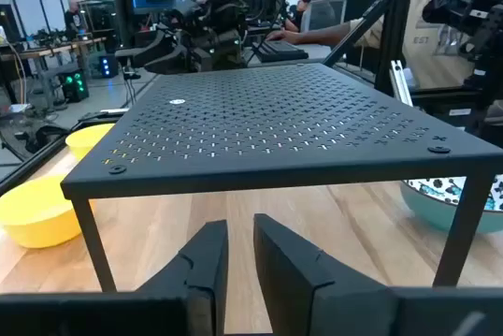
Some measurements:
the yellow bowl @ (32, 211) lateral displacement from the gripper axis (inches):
left: 9.9
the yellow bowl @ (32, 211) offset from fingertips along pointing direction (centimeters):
27.1
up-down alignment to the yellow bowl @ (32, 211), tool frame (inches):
down: 5.4
